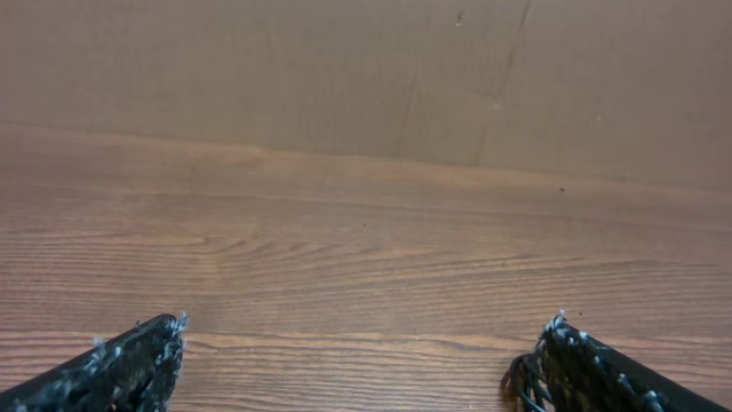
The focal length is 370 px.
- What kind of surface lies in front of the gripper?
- It is a brown surface with a visible wood-grain pattern.
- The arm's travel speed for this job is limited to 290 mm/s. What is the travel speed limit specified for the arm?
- 290 mm/s
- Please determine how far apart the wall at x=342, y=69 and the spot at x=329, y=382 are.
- 17.2 inches.
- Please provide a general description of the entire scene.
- The photograph shows a largely empty brown surface with visible wood grain, with a plain brownish area behind it. Two dark, worn-looking gripper fingers with pale flecks extend into view from the lower left and lower right corners. No object is held between them.
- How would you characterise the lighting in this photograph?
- The lighting is soft and rather dim, without harsh shadows.
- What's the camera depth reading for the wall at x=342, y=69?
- 21.7 inches.
